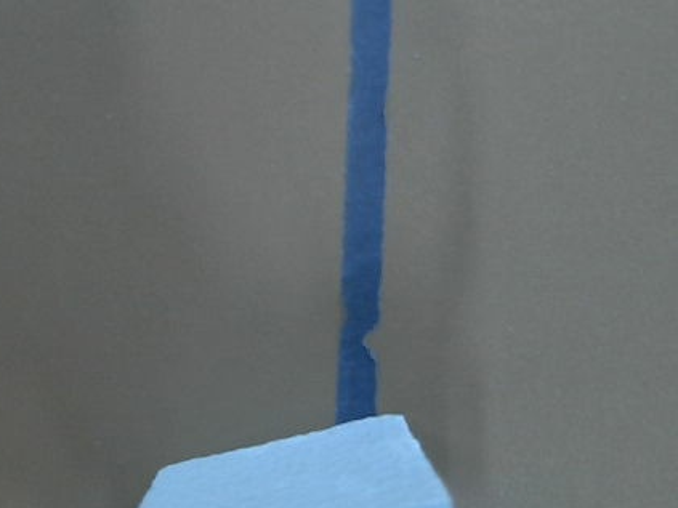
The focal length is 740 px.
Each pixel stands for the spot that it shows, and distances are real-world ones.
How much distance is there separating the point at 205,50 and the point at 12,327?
83 mm

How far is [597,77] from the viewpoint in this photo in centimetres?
18.6

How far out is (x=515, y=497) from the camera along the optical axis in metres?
0.188

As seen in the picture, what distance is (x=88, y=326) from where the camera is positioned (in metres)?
0.179

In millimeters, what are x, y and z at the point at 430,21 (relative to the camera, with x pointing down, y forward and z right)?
(-57, 183, 22)

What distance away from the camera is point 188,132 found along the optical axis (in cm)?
17.9

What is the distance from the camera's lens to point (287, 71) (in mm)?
180

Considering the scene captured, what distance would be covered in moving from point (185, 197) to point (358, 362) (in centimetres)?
5.9

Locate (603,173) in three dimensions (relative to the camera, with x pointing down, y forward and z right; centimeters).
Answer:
(-2.0, 18.7, 6.5)

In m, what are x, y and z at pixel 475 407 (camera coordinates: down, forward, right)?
(0.038, 0.187, 0.033)

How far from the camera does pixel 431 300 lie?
185 millimetres

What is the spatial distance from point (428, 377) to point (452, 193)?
4.6 centimetres

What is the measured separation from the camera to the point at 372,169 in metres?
0.183

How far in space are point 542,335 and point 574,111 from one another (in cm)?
5.6

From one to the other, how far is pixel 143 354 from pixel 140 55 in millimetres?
74

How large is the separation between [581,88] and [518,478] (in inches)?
3.81

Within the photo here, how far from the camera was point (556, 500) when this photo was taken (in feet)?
0.621

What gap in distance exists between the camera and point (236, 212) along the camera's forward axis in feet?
0.594
